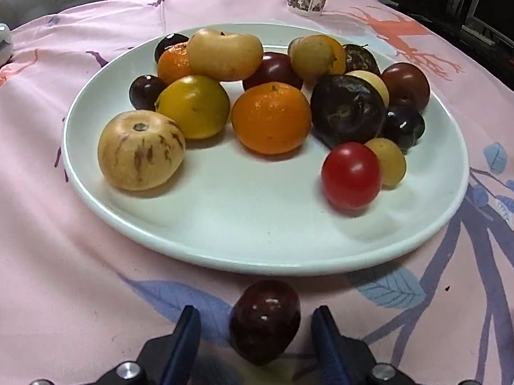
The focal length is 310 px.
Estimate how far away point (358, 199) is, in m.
0.138
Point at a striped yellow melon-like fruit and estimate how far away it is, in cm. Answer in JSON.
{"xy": [141, 157], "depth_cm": 13.1}
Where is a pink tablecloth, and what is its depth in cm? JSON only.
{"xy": [3, 267], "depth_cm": 13.0}
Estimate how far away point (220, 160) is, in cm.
17.1
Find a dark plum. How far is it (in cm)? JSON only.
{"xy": [265, 328], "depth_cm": 10.3}
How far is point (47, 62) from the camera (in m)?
0.276
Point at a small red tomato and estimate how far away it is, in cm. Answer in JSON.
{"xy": [351, 175], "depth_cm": 13.6}
